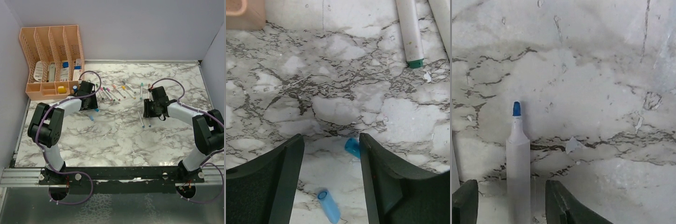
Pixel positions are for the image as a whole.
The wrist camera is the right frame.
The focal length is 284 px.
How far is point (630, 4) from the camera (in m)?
0.122
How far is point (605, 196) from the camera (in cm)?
15.3
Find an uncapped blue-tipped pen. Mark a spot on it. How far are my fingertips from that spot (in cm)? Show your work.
Where the fingertips would meet: at (512, 185), depth ≈ 14.9 cm
Uncapped blue-tipped pen: at (520, 199), depth ≈ 15.5 cm
Ahead = object depth − fingertip depth = 15.5 − 14.9 = 0.6 cm
Right of the fingertips ≈ 0.4 cm
Down from the fingertips ≈ 0.9 cm
Distance = √(ahead² + right² + down²) = √(0.6² + 0.4² + 0.9²) = 1.2 cm
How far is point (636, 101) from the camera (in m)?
0.135
